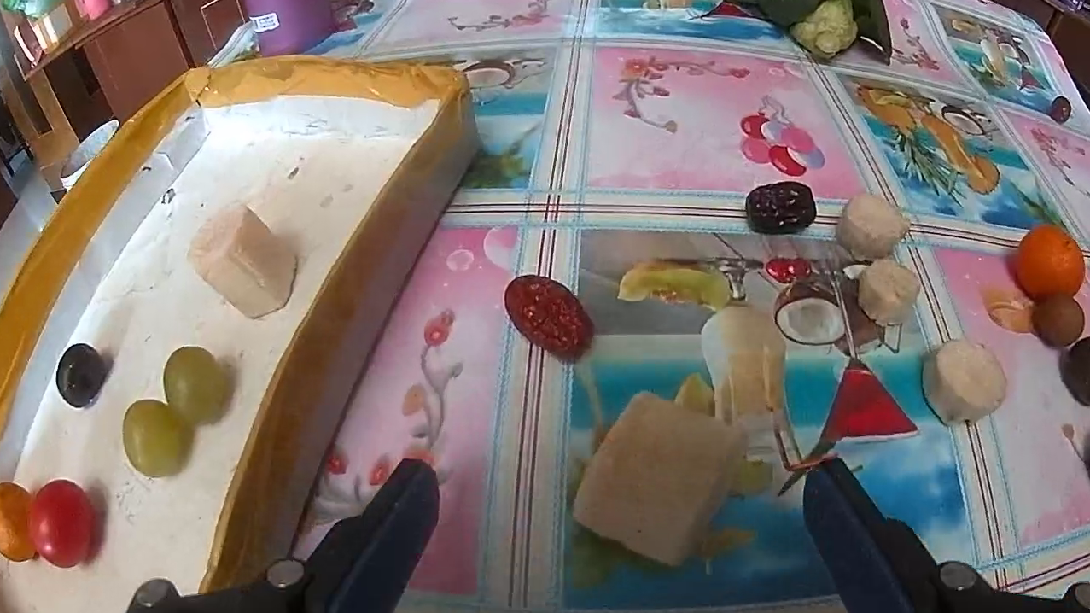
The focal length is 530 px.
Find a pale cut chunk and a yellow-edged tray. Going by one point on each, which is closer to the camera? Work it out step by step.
Pale cut chunk: pixel (656, 488), depth: about 10.6 cm
Yellow-edged tray: pixel (353, 281), depth: about 13.1 cm
Comparison: 10.6 < 13.1
Closer: pale cut chunk
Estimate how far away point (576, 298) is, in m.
0.156
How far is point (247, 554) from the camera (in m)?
0.094
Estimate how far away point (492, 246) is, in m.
0.181
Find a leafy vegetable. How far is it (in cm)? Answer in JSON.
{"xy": [822, 8], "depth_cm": 26.1}
